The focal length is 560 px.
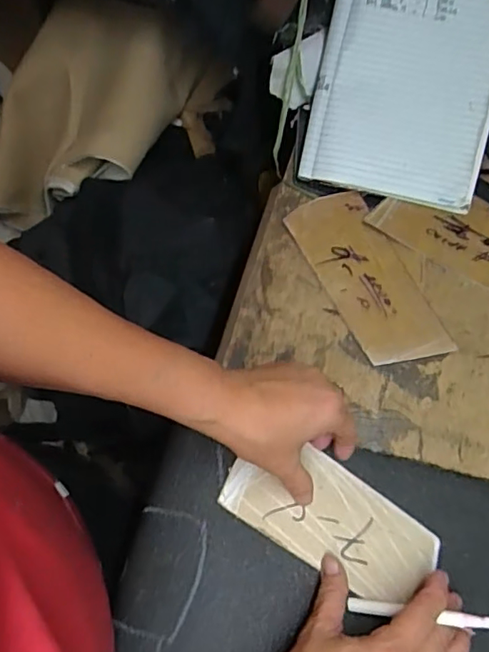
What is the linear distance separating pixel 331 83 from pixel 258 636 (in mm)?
437

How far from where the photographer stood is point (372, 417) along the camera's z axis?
1.418 feet

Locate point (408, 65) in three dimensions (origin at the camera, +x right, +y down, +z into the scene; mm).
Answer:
(141, -223, 483)

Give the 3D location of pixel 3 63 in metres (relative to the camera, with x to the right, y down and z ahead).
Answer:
(-0.403, -0.440, 0.949)

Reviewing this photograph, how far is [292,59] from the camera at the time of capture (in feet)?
1.655

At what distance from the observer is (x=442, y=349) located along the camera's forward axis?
44.3cm

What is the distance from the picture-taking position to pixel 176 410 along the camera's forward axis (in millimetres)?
334

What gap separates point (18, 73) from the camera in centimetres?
80.3

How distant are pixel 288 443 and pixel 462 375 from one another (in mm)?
178

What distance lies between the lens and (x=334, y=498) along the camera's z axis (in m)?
0.404

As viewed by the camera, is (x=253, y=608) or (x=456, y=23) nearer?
(x=253, y=608)

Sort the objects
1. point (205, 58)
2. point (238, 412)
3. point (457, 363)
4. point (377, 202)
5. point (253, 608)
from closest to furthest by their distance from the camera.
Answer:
point (238, 412)
point (253, 608)
point (457, 363)
point (377, 202)
point (205, 58)

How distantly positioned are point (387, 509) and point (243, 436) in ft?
0.449

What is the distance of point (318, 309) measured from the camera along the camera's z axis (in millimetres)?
466

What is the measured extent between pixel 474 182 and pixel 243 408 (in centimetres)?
30.5

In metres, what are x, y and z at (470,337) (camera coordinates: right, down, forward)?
(0.183, 0.009, 0.455)

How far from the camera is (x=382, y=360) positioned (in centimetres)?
44.6

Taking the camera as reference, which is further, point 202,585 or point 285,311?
point 285,311

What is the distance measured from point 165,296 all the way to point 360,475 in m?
0.333

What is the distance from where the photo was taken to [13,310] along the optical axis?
30.5 centimetres

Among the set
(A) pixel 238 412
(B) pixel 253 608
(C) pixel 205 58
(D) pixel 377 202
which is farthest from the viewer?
(C) pixel 205 58

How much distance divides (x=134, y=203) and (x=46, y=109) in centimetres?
25.8

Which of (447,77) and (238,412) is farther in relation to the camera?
(447,77)
